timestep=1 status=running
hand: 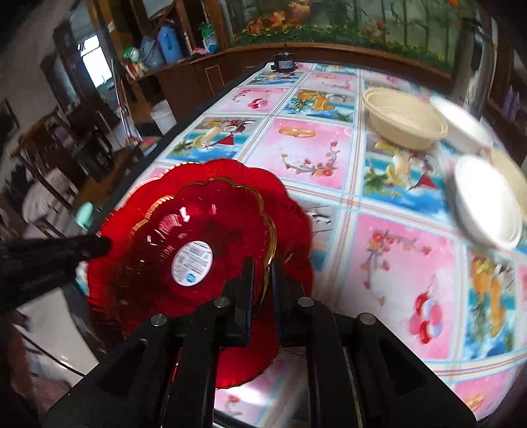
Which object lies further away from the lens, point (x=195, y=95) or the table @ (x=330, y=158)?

point (x=195, y=95)

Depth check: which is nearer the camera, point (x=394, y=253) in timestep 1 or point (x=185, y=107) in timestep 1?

point (x=394, y=253) in timestep 1

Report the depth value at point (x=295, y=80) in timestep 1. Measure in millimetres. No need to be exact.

approx. 407 mm

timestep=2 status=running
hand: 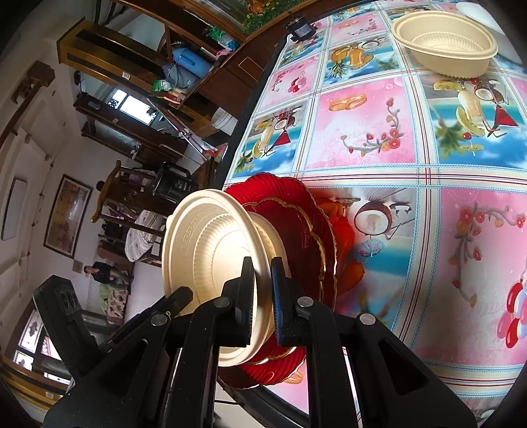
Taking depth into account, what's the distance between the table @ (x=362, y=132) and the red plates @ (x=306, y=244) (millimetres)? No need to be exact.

approx. 130 mm

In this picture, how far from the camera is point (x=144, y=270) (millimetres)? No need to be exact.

approx. 2919 mm

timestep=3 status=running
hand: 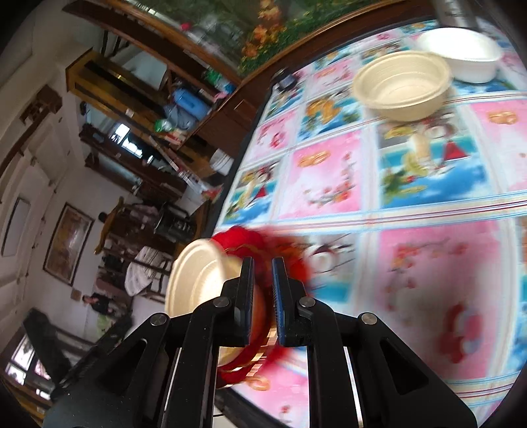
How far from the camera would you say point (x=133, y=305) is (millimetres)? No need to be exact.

approx. 3215 mm

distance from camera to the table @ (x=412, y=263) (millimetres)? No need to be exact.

approx. 127 mm

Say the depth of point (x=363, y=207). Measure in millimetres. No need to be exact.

approx. 187 mm

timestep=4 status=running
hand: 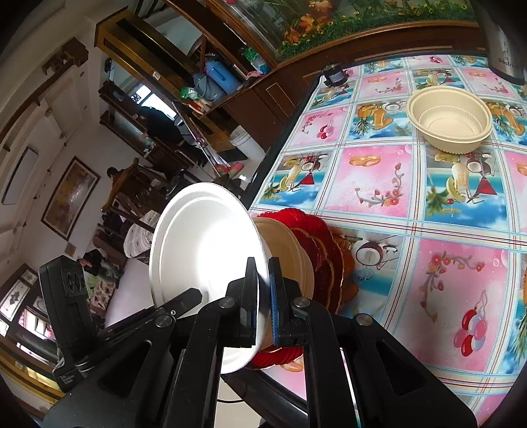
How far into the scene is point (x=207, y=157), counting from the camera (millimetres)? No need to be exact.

approx. 2313 mm

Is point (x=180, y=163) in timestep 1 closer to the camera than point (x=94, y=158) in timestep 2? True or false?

true

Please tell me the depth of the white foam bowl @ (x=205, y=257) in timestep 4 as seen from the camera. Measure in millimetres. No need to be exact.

approx. 195 mm

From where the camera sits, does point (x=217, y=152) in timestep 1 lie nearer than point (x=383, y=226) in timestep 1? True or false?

false

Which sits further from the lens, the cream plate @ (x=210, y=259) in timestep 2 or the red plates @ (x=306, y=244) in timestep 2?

the cream plate

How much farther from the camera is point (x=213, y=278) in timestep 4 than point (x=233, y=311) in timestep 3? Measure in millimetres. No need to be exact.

113 mm

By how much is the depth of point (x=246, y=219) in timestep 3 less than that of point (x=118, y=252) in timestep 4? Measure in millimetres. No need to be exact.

3042 mm

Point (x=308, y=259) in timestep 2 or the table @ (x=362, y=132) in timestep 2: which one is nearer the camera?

point (x=308, y=259) in timestep 2

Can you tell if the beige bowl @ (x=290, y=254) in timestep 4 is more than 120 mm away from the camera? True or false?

true

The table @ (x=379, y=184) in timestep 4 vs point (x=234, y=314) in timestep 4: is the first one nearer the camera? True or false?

false

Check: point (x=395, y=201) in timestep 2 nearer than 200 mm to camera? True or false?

true

